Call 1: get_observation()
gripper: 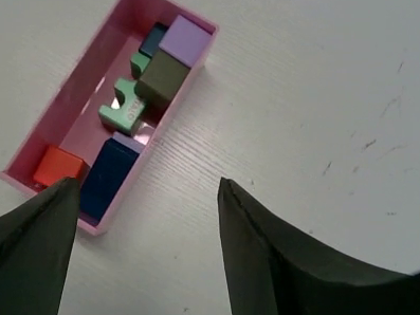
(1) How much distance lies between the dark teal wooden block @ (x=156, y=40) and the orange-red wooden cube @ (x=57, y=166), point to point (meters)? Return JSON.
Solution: {"answer_m": 0.124}
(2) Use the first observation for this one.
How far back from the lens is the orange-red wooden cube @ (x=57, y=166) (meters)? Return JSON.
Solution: {"answer_m": 0.297}
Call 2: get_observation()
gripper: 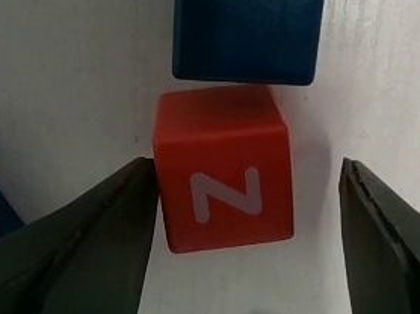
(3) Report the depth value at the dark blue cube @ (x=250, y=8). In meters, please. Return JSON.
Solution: {"answer_m": 0.115}
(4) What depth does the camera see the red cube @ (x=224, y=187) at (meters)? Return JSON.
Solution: {"answer_m": 0.132}
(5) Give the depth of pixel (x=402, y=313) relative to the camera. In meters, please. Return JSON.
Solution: {"answer_m": 0.079}
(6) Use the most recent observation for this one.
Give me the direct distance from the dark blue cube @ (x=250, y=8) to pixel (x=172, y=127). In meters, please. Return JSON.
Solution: {"answer_m": 0.033}
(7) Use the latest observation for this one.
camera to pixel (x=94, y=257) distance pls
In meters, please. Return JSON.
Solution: {"answer_m": 0.101}
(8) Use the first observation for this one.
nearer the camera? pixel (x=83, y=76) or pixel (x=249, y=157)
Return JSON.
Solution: {"answer": "pixel (x=83, y=76)"}
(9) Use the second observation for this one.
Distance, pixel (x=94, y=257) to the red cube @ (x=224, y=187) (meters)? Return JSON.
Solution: {"answer_m": 0.039}
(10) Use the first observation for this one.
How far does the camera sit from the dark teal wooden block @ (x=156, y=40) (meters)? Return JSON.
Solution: {"answer_m": 0.321}
